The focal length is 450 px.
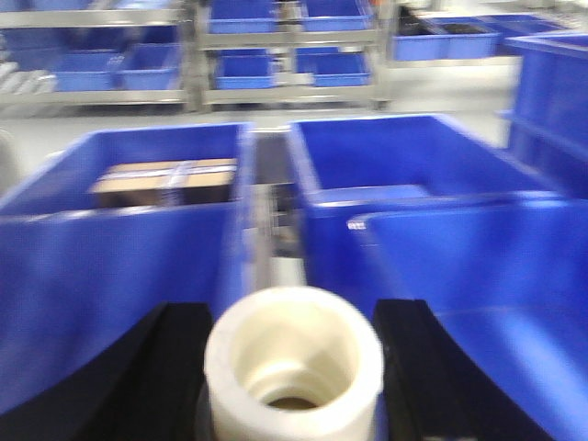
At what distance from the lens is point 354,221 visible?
531mm

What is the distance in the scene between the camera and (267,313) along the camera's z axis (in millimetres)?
111

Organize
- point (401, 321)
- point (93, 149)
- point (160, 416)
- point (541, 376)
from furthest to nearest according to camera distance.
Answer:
point (93, 149) → point (541, 376) → point (401, 321) → point (160, 416)

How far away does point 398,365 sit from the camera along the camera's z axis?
89 millimetres

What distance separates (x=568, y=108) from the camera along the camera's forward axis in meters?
0.762

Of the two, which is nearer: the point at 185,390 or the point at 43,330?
the point at 185,390

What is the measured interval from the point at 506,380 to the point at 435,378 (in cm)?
48.9

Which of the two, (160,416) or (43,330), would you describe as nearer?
(160,416)

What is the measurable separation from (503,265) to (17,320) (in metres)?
0.596

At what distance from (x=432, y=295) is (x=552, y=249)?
0.156 metres

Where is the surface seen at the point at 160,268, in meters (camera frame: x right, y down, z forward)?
(-0.150, 0.084, 0.559)

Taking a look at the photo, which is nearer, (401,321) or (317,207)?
(401,321)

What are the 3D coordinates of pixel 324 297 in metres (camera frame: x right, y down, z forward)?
(0.010, 0.024, 0.114)

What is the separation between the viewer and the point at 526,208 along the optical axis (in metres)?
0.542

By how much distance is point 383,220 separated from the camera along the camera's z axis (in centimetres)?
52.9

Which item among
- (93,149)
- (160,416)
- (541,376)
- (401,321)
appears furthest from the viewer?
(93,149)

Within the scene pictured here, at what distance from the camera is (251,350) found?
4.23 inches

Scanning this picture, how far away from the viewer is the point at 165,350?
98mm

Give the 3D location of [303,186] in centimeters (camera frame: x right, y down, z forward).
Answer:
(2.7, -1.8, 59.2)

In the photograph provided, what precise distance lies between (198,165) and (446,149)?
473 millimetres

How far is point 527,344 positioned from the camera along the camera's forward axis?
1.788 ft

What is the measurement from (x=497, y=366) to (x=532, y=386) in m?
0.038

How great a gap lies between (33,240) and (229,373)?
51.5 centimetres
